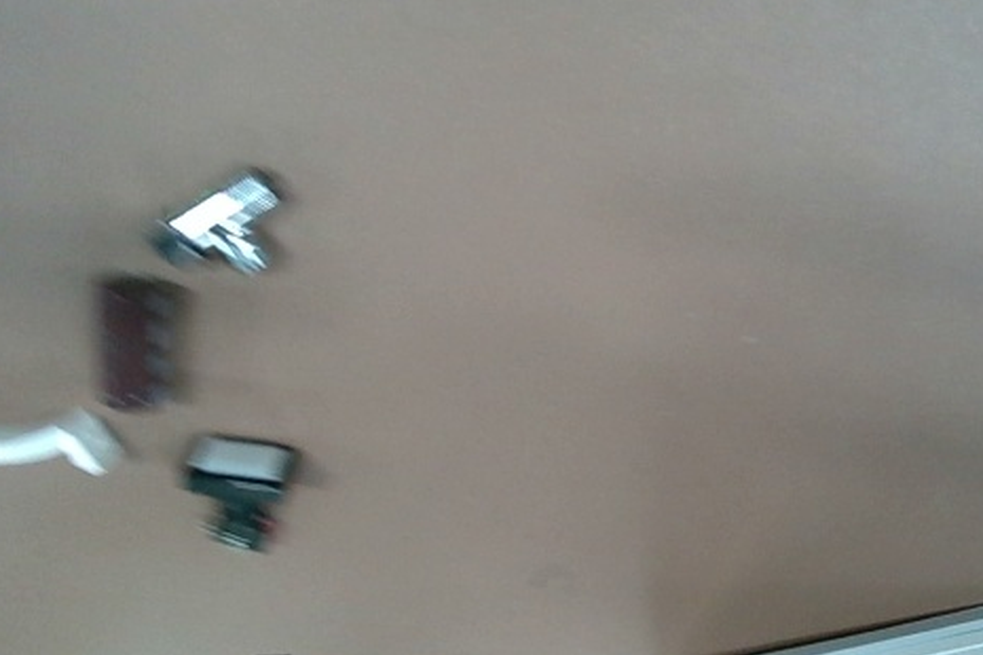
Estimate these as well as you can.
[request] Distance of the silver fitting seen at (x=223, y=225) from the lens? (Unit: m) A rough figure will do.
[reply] Somewhere near 0.37 m.
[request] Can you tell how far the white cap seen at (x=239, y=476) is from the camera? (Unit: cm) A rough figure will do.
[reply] Approximately 41 cm.
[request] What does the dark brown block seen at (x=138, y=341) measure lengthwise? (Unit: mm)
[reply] 64 mm.
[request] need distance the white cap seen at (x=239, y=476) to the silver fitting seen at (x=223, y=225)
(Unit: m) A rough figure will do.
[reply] About 0.13 m.
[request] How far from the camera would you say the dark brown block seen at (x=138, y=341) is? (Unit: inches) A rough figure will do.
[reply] 15 in, roughly.
